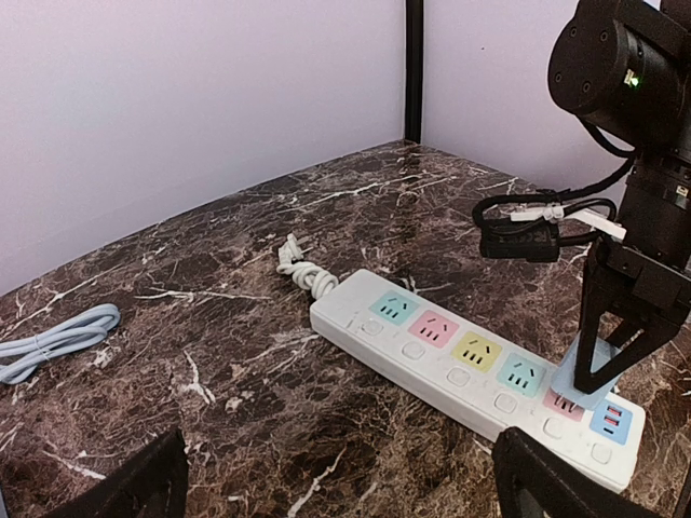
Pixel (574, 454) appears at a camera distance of 7 inches.
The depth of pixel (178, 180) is 22 inches.
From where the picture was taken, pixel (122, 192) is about 20 inches away.
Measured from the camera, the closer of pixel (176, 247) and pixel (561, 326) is pixel (561, 326).
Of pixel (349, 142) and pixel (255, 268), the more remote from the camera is pixel (349, 142).
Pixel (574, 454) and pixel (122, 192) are 25 inches apart.
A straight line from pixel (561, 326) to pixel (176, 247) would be 19 inches long.
